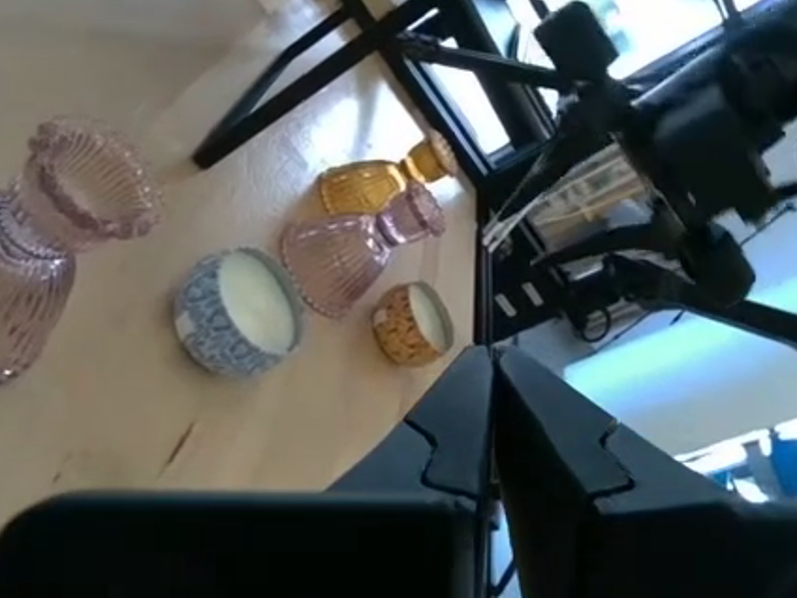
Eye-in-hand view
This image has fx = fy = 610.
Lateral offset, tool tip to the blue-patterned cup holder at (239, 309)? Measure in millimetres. left: 98
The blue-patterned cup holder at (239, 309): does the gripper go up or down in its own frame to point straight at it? down
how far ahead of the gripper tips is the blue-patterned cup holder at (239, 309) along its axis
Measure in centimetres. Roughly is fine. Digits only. 16
